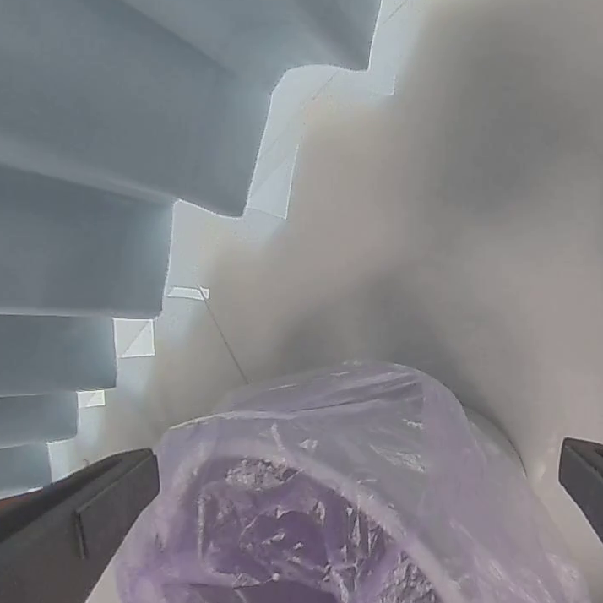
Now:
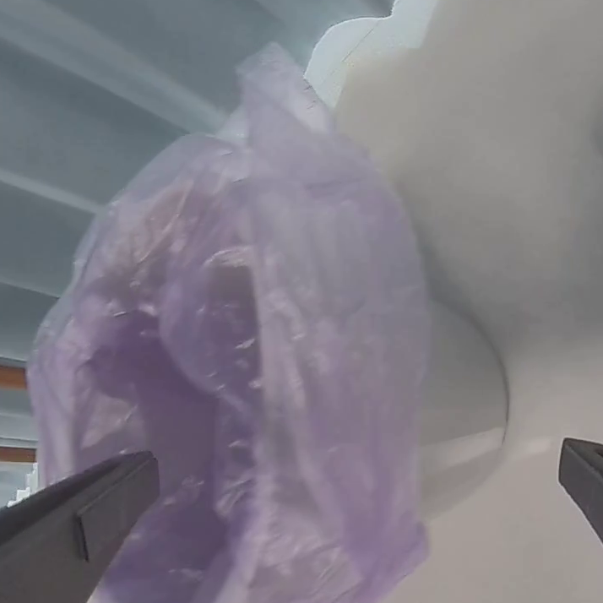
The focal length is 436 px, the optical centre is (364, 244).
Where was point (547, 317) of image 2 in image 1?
[556, 415]
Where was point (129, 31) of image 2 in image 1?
[67, 135]
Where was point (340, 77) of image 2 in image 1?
[303, 124]
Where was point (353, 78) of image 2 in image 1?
[322, 136]
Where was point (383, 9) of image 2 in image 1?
[358, 62]
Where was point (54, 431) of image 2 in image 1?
out of view
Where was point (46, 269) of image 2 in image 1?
[4, 370]
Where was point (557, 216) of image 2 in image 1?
[564, 325]
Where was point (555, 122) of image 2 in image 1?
[560, 227]
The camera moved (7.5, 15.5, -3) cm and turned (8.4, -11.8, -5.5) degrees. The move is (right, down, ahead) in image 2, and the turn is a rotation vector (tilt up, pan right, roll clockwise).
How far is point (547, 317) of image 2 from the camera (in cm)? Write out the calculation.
In image 1: (556, 415)
Lens distortion: too large to triangulate
Depth by eye: about 30.5 cm
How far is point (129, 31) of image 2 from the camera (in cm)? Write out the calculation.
In image 1: (67, 135)
Lens distortion: too large to triangulate
Depth by eye: about 37.8 cm
